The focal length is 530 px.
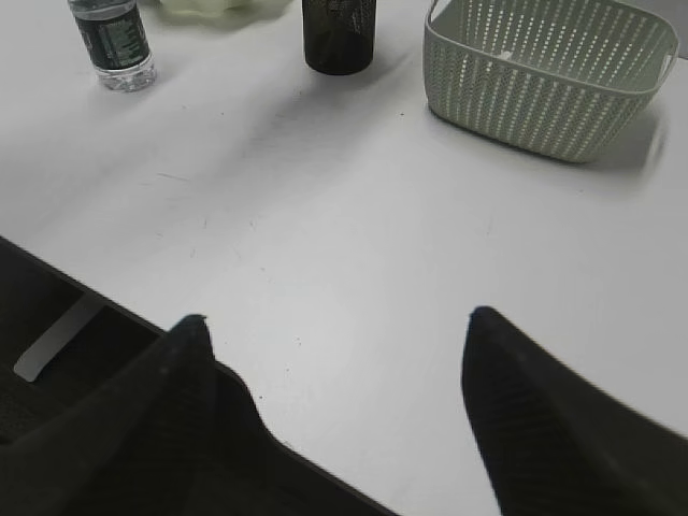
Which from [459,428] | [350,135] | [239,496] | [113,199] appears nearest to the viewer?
[459,428]

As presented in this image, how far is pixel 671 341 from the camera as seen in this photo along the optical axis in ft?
1.225

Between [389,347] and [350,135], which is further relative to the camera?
[350,135]

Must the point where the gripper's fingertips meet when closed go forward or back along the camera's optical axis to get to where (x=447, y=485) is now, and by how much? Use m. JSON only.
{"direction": "forward", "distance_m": 0.194}

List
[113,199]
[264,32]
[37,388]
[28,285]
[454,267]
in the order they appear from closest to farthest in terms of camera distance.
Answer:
[454,267], [113,199], [264,32], [37,388], [28,285]

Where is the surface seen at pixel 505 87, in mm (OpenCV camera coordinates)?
(135, -128, 450)

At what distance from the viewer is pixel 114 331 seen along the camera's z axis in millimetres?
1219

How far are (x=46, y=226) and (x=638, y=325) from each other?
1.525 feet

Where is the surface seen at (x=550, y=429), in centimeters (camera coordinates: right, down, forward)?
(3.0, 2.8, 7.9)

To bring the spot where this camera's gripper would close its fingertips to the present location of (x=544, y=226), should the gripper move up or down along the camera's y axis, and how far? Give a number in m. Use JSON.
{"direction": "up", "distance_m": 0.035}

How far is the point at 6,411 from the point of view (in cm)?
110.6

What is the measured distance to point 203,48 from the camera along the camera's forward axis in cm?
59.8

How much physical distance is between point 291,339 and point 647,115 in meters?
0.422

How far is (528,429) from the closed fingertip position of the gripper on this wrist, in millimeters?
46

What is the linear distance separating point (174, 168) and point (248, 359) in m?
0.207

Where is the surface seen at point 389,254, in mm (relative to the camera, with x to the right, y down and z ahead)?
(35, 13, 420)

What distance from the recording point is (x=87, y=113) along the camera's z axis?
526 millimetres

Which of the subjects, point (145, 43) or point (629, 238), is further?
point (145, 43)

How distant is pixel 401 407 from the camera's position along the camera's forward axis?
343 millimetres

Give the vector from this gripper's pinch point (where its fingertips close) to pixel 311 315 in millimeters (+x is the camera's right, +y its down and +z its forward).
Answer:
(-25, 31, 265)

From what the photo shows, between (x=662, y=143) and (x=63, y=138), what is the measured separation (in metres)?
0.568

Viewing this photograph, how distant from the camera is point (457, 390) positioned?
350 mm

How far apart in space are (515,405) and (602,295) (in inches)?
13.60

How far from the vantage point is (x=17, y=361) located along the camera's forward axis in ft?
3.838

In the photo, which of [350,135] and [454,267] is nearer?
[454,267]

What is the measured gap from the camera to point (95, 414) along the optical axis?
0.078m

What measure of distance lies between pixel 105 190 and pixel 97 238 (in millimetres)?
53
